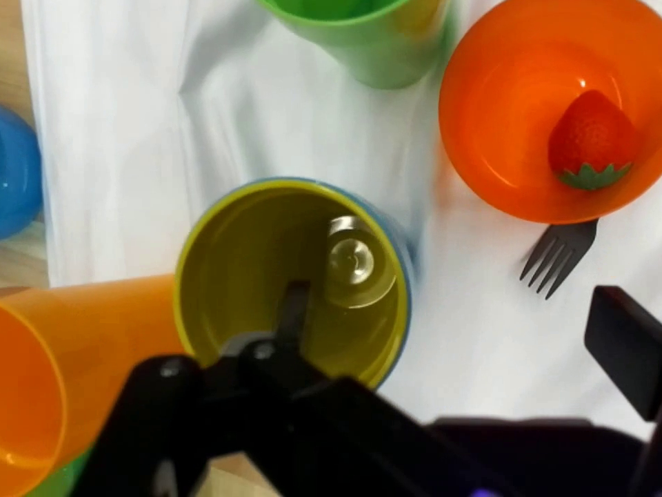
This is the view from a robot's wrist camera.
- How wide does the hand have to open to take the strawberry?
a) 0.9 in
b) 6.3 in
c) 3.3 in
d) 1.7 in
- d) 1.7 in
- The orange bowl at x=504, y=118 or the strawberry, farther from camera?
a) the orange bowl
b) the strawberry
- a) the orange bowl
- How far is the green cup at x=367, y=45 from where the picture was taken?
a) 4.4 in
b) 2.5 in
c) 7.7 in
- c) 7.7 in
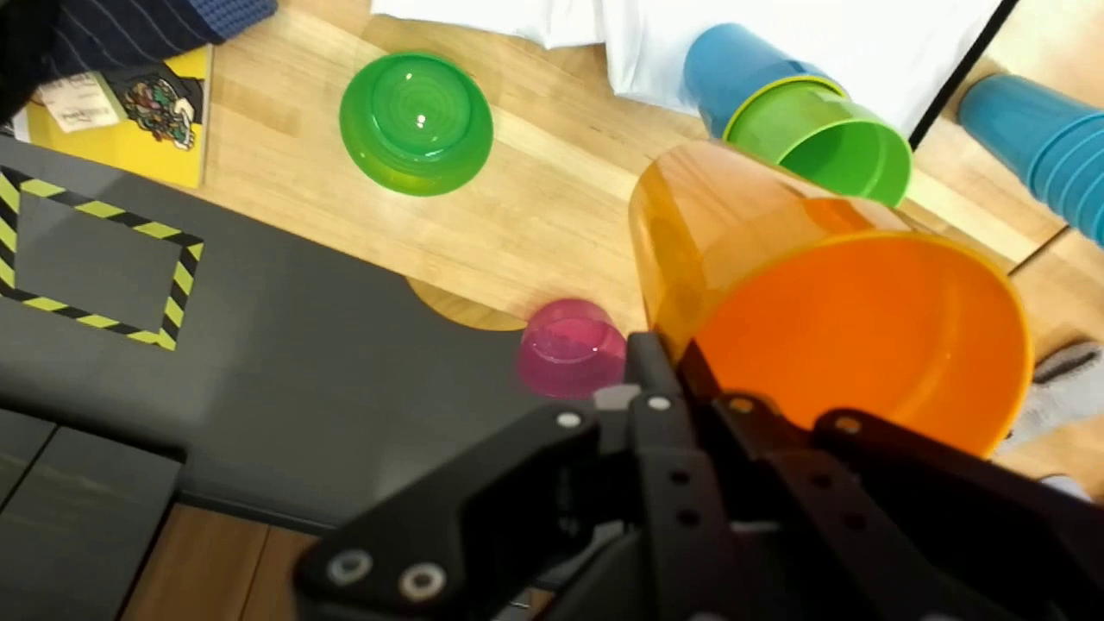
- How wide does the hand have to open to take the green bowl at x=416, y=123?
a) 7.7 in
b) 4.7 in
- b) 4.7 in
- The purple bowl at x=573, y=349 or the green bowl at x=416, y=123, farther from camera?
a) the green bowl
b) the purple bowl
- b) the purple bowl
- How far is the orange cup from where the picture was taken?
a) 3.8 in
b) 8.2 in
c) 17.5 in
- b) 8.2 in
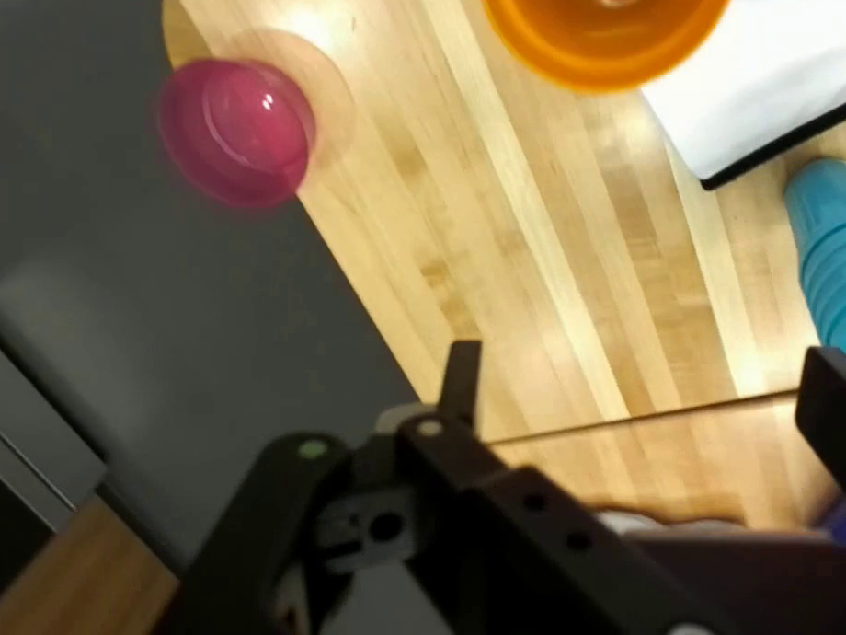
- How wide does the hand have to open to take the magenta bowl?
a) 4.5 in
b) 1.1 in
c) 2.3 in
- a) 4.5 in
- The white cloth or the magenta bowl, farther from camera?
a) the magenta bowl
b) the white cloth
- a) the magenta bowl
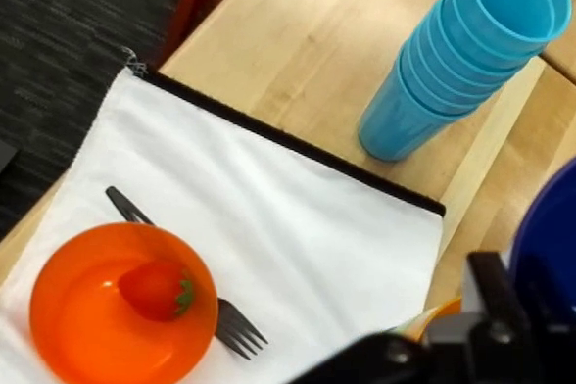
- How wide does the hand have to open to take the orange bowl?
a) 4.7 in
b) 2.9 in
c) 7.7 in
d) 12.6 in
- a) 4.7 in
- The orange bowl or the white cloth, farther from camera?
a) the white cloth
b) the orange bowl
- a) the white cloth
